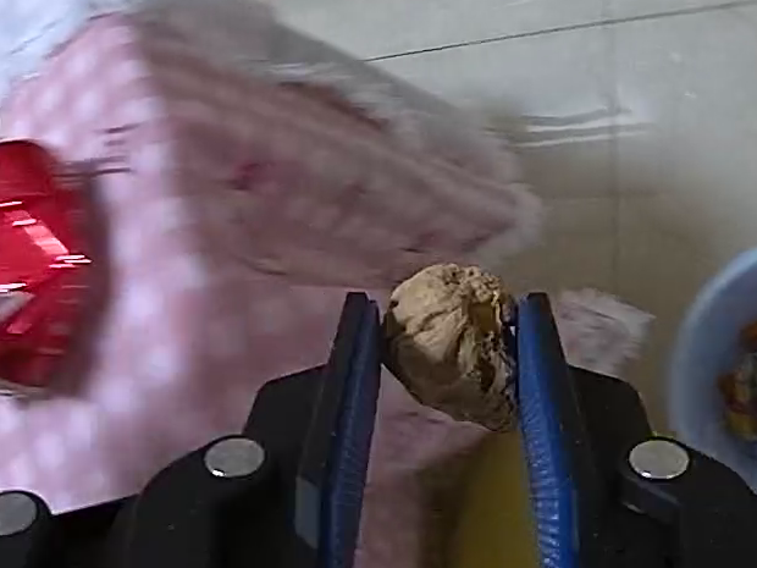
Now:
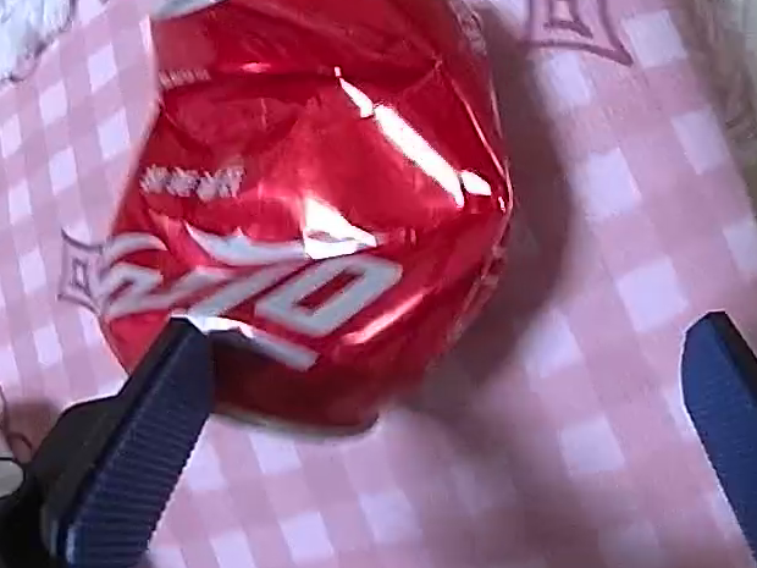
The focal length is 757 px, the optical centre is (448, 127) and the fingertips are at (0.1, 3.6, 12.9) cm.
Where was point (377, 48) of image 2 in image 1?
[13, 192]
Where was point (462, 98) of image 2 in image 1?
[47, 211]
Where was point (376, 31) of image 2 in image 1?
[13, 183]
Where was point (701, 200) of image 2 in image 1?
[160, 245]
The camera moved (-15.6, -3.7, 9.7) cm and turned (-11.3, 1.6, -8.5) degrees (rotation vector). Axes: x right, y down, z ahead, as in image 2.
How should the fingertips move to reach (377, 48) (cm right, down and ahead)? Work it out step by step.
In image 1: (13, 192)
Lens distortion: too large to triangulate
Estimated depth ≈ 13.8 cm
Right of the camera = (x - centre x) * depth / focal length = (377 - 448) * 13.8 / 757 = -1.3 cm
Down from the camera = (y - centre y) * depth / focal length = (48 - 127) * 13.8 / 757 = -1.4 cm
Offset = (right, down, depth) - fingertips = (-1.3, -1.4, 13.8) - (0.1, 3.6, 12.9) = (-1.4, -5.0, 0.9) cm
Would the fingertips close on that exact spot? no
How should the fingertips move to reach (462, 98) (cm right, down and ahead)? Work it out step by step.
In image 1: (47, 211)
Lens distortion: too large to triangulate
Estimated depth ≈ 13.6 cm
Right of the camera = (x - centre x) * depth / focal length = (462 - 448) * 13.6 / 757 = 0.3 cm
Down from the camera = (y - centre y) * depth / focal length = (98 - 127) * 13.6 / 757 = -0.5 cm
Offset = (right, down, depth) - fingertips = (0.3, -0.5, 13.6) - (0.1, 3.6, 12.9) = (0.2, -4.1, 0.7) cm
Would the fingertips close on that exact spot? no
